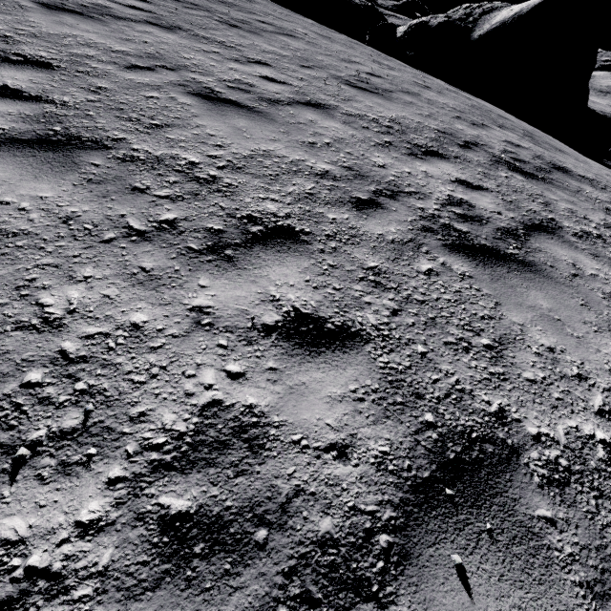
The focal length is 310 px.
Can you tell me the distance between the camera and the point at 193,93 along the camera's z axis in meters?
4.39

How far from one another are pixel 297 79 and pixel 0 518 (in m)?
7.48

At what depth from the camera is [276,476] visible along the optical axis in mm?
1445

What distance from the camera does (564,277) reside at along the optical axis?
341cm

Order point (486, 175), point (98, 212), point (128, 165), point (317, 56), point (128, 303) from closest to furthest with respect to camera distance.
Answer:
point (128, 303), point (98, 212), point (128, 165), point (486, 175), point (317, 56)

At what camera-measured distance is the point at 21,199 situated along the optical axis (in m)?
2.24

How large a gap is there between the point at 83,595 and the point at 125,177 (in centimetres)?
283

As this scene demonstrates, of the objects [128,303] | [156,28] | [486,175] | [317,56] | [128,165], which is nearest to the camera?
[128,303]

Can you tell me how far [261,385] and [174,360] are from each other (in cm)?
50

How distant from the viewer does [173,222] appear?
246 centimetres

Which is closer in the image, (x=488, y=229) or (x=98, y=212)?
(x=98, y=212)

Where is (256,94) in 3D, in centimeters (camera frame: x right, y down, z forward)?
(-81, -347, 502)

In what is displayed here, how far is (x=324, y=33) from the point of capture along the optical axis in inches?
435

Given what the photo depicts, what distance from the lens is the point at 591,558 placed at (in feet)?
5.03

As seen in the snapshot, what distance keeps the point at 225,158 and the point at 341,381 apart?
278 centimetres

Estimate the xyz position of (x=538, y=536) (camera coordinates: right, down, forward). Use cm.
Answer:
(118, 117, 155)

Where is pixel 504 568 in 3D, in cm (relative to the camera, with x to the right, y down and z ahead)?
(92, 122, 142)

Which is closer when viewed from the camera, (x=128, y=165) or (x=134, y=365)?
(x=134, y=365)

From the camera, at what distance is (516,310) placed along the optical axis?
2.78 metres

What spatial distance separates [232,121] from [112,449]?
410 cm

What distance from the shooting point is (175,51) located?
550 centimetres

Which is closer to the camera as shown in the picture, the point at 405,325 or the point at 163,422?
the point at 163,422

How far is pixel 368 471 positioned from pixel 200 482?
2.68 feet
